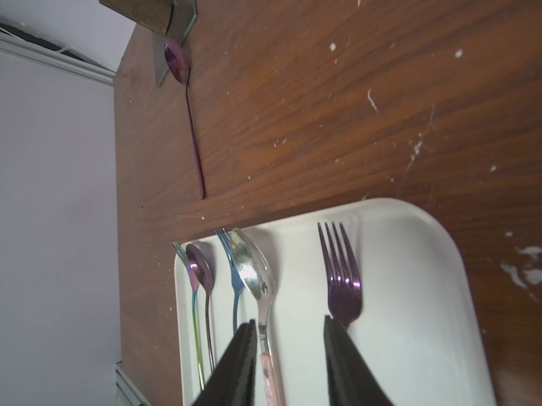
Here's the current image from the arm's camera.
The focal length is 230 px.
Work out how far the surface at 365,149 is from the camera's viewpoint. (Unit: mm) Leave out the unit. 136
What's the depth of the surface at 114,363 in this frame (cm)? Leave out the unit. 60
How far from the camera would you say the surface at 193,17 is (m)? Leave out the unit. 0.30
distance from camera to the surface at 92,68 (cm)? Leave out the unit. 66
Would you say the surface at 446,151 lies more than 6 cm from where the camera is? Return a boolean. True
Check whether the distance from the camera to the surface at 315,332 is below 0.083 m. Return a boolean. False
